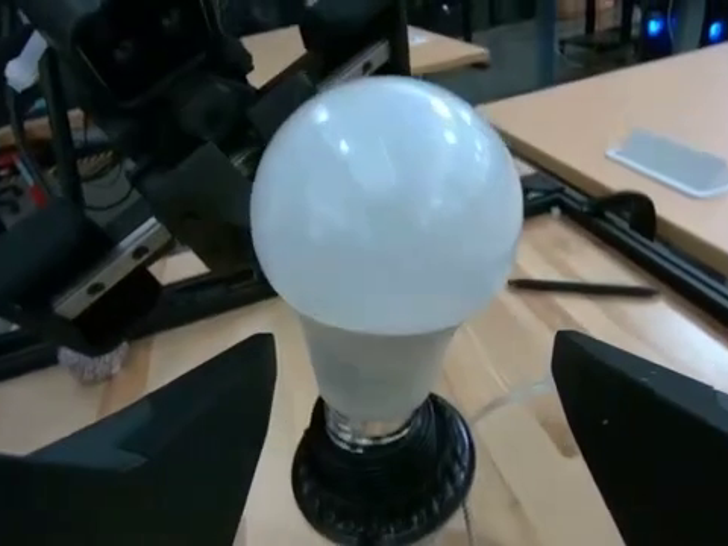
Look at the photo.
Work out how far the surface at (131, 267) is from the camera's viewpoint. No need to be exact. 0.19 m
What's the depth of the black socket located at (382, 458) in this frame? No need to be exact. 0.13 m
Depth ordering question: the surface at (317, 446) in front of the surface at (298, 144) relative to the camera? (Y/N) N
